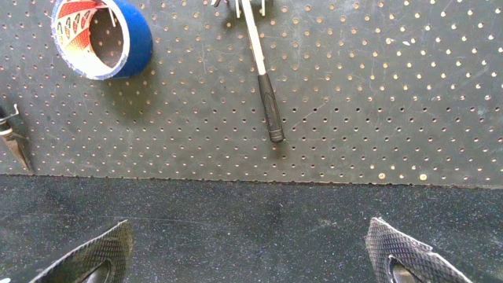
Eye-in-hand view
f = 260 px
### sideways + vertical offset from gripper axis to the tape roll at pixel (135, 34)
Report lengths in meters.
left 0.133m and up 0.045m

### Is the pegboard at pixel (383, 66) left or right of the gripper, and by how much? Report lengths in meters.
right 0.147m

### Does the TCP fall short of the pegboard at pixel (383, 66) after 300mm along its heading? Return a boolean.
false

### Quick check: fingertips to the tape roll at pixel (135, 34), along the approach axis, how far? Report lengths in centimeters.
23.6cm

